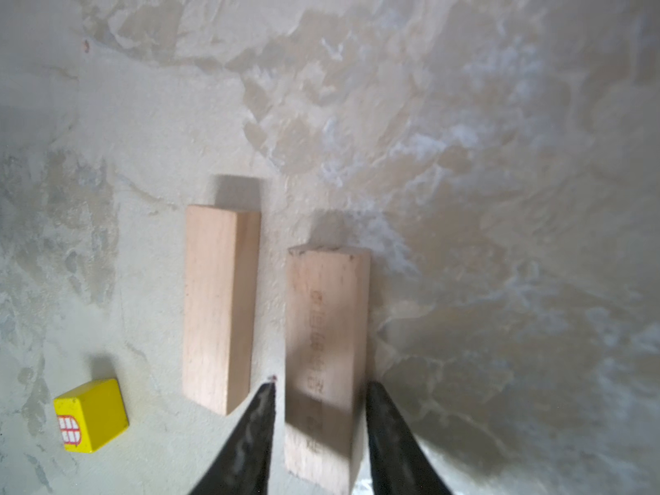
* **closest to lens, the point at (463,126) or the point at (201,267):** the point at (463,126)
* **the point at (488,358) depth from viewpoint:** 8.4 cm
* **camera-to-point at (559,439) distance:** 8.0 cm
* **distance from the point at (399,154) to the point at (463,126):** 1.9 cm
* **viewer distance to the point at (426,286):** 8.9 cm
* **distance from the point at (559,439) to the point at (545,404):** 0.9 cm
